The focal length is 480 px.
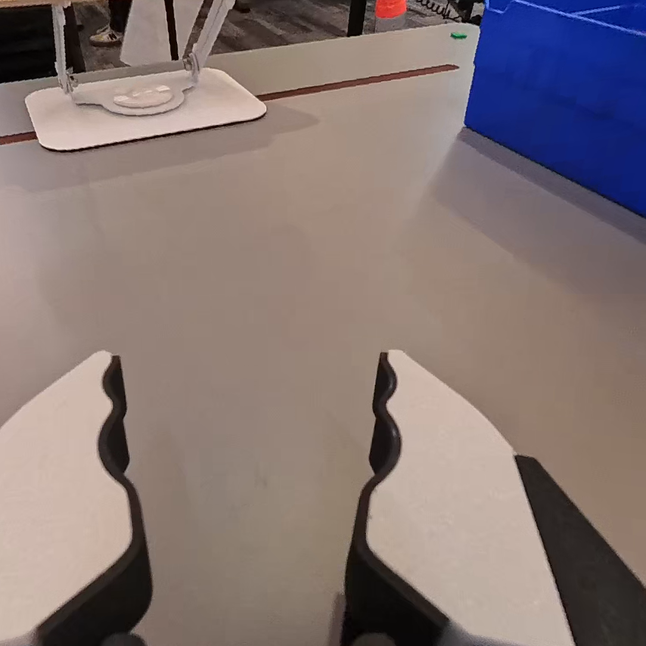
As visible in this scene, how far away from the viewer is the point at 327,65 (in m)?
0.652

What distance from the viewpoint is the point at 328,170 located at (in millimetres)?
437

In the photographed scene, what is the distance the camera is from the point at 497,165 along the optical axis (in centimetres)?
46.3

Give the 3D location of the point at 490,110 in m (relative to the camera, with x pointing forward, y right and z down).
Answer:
(0.492, 0.144, -0.185)

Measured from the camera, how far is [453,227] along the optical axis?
38.0 centimetres

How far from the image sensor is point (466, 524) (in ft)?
0.247

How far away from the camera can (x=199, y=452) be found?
21.0 cm

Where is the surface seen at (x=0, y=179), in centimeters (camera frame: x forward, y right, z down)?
(38.4, -27.0, -11.8)

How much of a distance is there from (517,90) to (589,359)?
0.909ft

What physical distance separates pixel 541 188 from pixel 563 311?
16.1cm

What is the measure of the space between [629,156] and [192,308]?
33.5 cm

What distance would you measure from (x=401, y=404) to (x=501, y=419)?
0.160 m

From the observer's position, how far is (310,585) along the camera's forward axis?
0.563ft

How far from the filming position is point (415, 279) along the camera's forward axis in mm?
327

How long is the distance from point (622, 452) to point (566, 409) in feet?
0.097

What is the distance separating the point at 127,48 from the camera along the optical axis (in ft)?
6.940

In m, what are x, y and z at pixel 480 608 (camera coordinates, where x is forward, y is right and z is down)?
(0.062, 0.020, 0.038)
